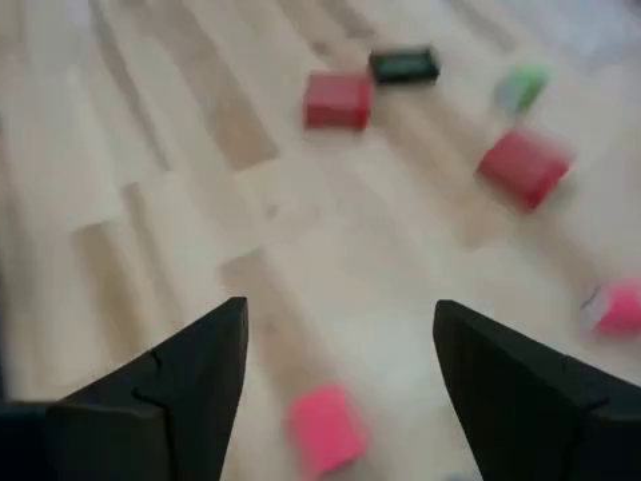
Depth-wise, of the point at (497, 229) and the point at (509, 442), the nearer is the point at (509, 442).
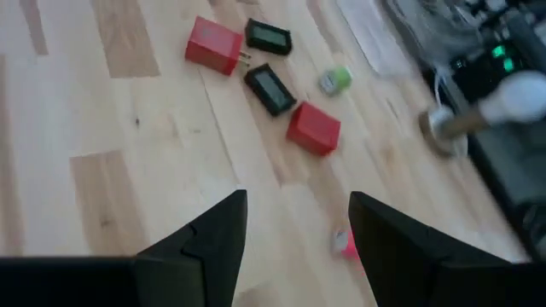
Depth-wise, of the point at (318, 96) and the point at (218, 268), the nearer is the point at (218, 268).
